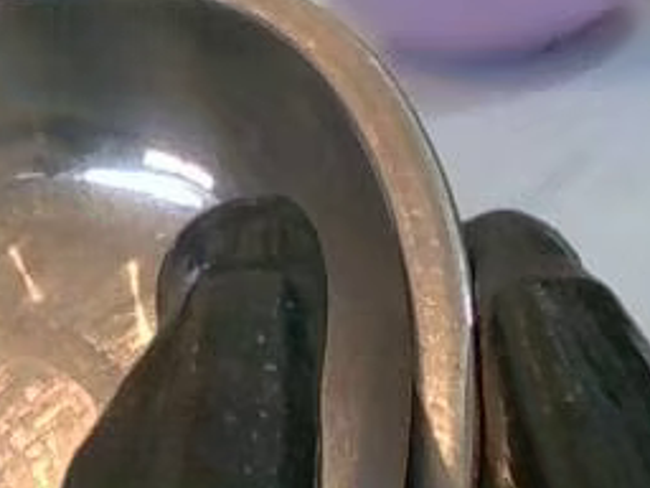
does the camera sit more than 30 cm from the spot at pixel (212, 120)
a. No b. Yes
a

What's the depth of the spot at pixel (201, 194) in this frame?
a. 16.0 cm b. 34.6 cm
a

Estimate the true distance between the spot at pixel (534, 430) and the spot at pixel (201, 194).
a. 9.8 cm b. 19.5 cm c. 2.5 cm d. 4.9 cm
a

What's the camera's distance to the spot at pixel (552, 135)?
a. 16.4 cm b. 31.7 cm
b

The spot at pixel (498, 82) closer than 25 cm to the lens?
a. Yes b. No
b

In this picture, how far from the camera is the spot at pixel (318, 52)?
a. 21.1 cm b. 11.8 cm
b

